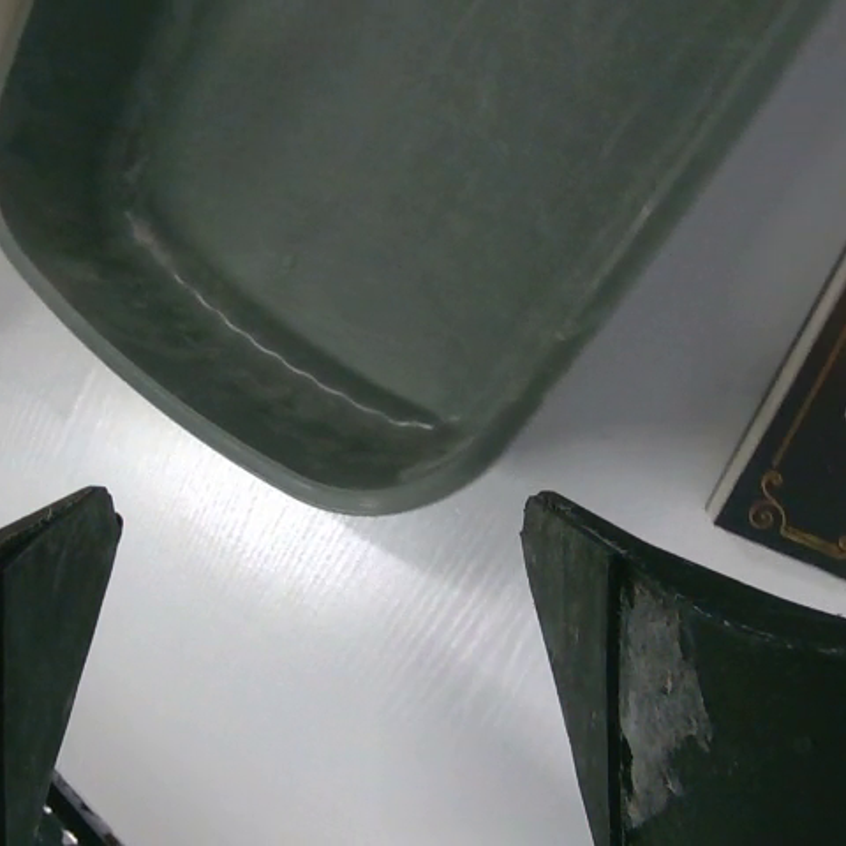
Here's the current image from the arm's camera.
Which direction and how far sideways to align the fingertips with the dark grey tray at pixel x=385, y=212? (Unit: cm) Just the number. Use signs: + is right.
+2

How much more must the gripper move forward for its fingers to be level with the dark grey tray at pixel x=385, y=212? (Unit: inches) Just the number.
6

